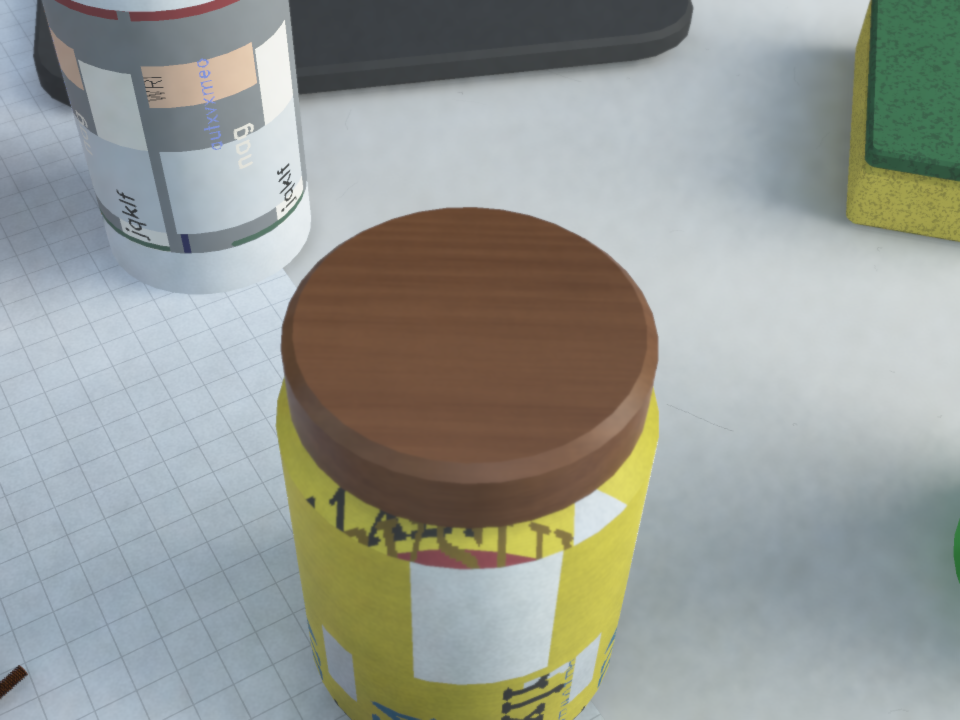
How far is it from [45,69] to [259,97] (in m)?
0.122

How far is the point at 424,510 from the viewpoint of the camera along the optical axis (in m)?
0.171

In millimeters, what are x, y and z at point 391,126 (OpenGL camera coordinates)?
(-28, 74, -375)

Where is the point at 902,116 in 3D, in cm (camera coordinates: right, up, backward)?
(12.1, 6.9, -33.8)

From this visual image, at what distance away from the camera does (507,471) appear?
0.541ft

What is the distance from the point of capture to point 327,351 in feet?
0.584

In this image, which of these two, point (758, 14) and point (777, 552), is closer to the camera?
point (777, 552)

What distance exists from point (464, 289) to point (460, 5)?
0.239 metres

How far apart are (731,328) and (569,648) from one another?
137 millimetres

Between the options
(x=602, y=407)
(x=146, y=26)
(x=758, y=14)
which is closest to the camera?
(x=602, y=407)

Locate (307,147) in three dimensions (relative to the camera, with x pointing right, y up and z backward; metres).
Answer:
(-0.053, 0.066, -0.366)

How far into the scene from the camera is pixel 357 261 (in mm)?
191

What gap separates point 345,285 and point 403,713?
0.081m

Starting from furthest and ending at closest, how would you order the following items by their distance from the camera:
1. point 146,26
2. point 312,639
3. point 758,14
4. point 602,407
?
1. point 758,14
2. point 146,26
3. point 312,639
4. point 602,407

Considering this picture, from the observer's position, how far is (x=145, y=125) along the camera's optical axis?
27.7cm

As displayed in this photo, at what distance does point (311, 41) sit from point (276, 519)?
0.180 meters

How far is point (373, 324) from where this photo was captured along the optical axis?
182 mm

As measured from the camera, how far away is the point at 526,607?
0.187 meters

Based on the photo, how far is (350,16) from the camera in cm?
39.4

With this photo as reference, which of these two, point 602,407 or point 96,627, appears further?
point 96,627

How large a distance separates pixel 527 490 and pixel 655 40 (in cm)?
26.2

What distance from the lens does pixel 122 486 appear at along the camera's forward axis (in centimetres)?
27.5

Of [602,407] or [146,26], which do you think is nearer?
[602,407]
